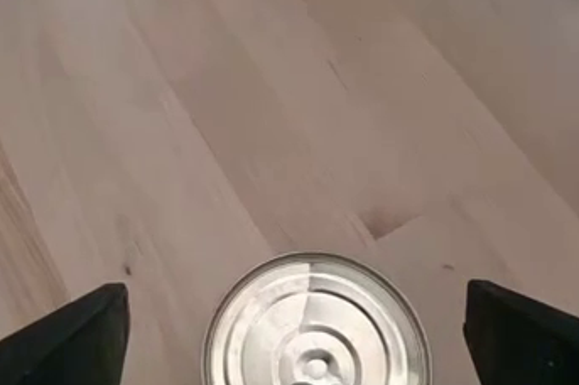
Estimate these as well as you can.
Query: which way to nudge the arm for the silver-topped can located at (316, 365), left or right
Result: right
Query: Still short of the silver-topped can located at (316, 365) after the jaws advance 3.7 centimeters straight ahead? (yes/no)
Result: Yes.
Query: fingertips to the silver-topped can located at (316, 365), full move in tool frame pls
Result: 1.5 centimeters right; 7.2 centimeters down; 8.0 centimeters forward.
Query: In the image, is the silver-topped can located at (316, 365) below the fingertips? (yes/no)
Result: Yes.
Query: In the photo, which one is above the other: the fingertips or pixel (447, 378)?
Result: The fingertips.
